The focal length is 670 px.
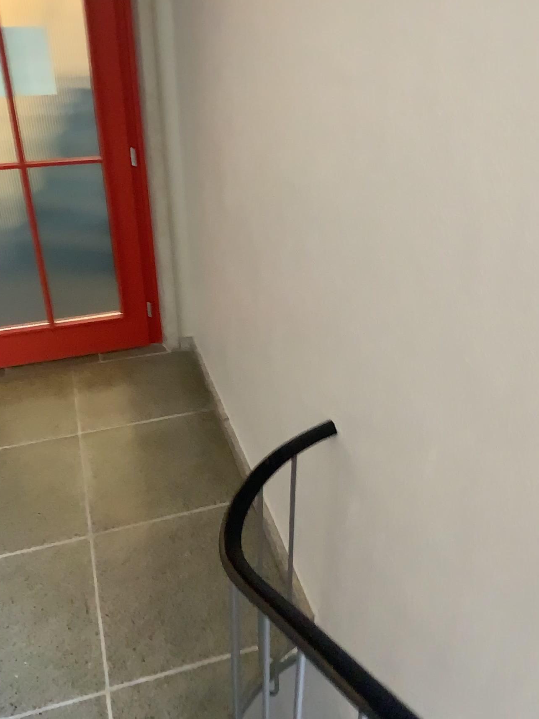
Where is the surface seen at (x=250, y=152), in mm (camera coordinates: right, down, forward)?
(-61, -674, 2169)

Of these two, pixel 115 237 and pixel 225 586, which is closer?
pixel 225 586

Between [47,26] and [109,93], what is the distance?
37 centimetres

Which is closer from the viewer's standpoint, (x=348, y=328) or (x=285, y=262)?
(x=348, y=328)

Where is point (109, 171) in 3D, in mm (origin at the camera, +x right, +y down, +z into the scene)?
(-800, -940, 3344)

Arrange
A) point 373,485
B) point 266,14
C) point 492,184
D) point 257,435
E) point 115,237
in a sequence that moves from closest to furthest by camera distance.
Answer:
point 492,184 → point 373,485 → point 266,14 → point 257,435 → point 115,237

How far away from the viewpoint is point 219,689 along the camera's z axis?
2180 millimetres

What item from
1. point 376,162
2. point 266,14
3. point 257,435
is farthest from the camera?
point 257,435

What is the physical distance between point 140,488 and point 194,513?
287mm

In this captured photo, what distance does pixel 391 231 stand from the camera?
1301mm

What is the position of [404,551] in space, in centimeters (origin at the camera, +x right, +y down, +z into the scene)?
(30, 42, 148)

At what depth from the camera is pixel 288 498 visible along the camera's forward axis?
209cm

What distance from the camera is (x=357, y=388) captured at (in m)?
1.59

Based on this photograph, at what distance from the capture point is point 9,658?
2244 millimetres

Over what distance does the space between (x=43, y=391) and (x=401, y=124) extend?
2.81 meters

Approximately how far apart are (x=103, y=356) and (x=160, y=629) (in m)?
1.85

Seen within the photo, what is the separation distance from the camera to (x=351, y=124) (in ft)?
4.59

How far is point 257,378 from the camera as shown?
2498 mm

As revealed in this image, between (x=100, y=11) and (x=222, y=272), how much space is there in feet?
4.30

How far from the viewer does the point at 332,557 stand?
1980 mm

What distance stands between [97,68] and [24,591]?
2280mm

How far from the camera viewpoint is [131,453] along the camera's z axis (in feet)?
10.2

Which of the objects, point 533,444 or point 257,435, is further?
point 257,435
